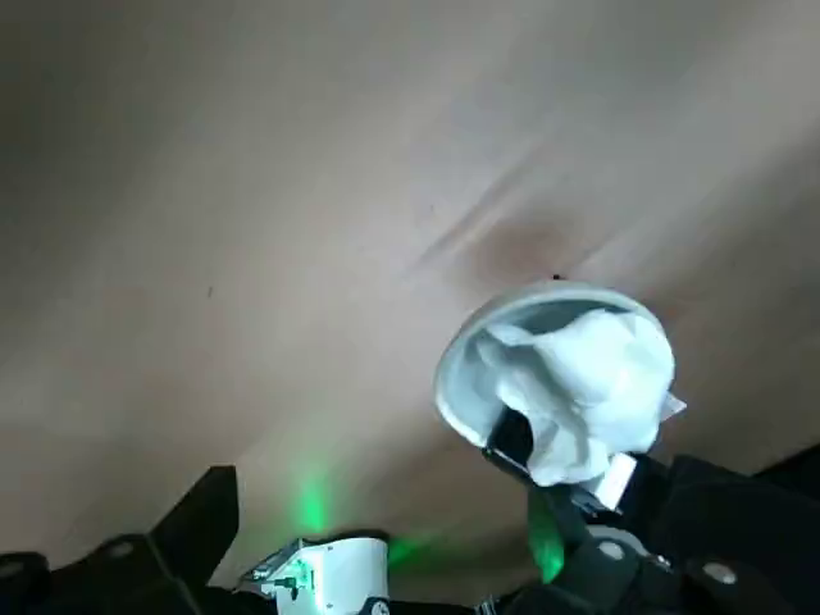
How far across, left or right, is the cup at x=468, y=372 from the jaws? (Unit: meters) 0.036 meters to the right or so.
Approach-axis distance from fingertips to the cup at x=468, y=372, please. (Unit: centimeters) 10.9 centimeters more.
